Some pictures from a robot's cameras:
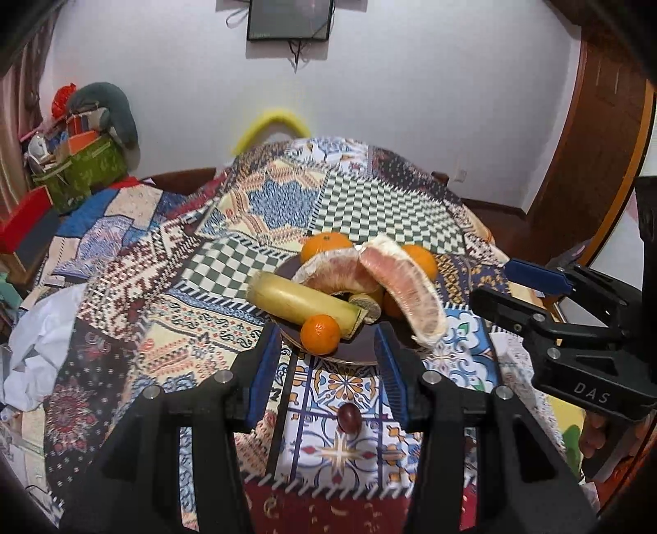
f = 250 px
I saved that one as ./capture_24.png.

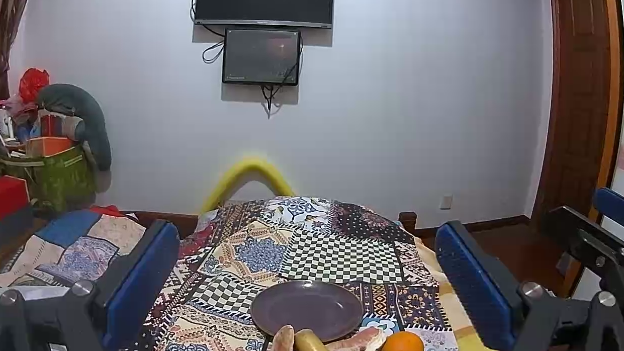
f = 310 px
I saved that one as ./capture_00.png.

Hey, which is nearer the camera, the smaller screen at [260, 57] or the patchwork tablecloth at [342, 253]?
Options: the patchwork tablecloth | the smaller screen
the patchwork tablecloth
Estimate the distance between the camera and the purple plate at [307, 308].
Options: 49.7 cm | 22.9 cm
49.7 cm
